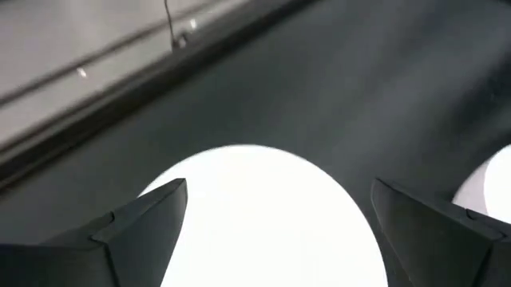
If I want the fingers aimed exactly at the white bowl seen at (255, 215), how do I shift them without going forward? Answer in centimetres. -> left: 1.2 / down: 5.7
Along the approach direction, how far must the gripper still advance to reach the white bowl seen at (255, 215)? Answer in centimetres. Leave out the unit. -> 6.4
